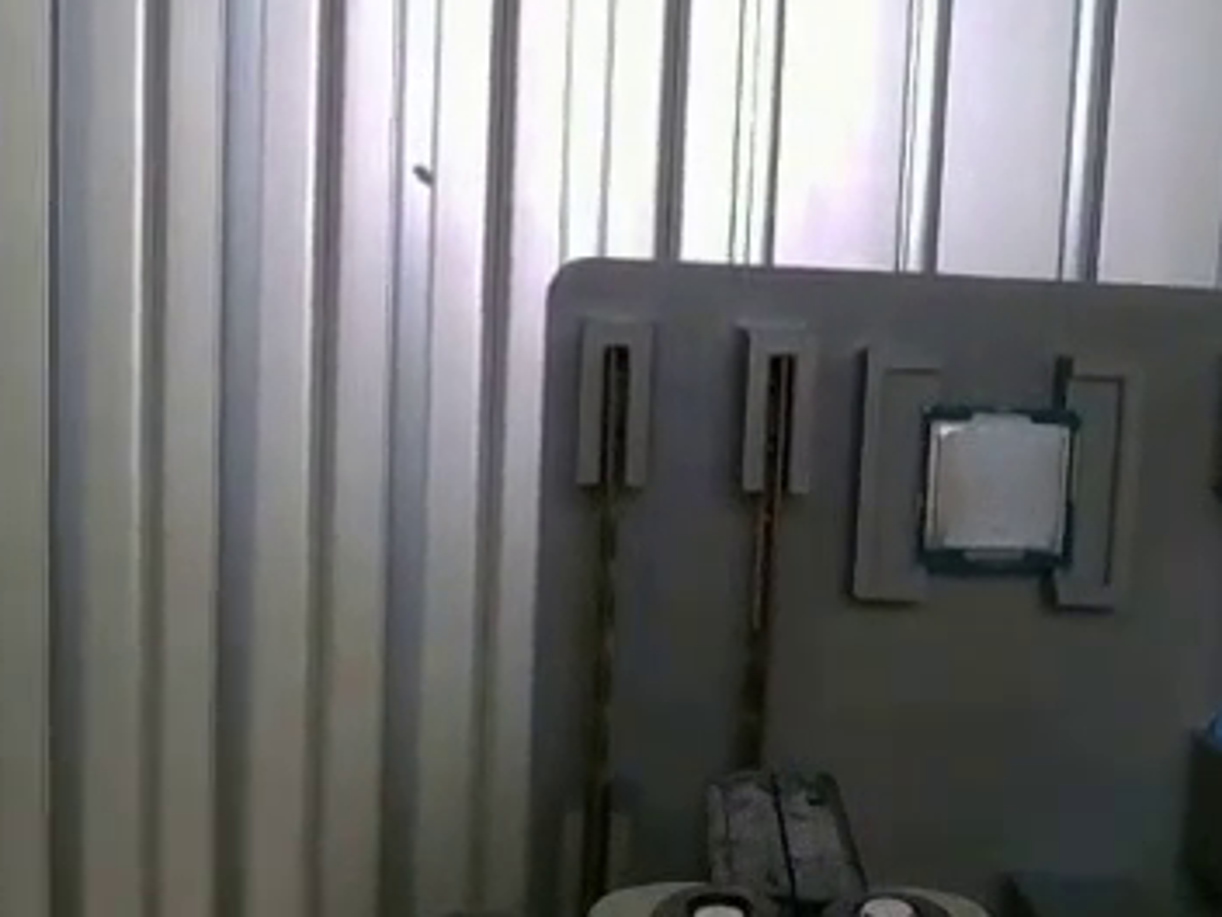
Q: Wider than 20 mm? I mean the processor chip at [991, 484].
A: Yes
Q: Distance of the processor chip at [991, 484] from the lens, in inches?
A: Approximately 12.3 in
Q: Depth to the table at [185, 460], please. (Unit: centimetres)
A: Approximately 32.4 cm
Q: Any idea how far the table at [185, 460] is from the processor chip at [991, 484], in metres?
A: Approximately 0.188 m
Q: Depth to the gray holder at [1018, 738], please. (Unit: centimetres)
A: Approximately 32.9 cm
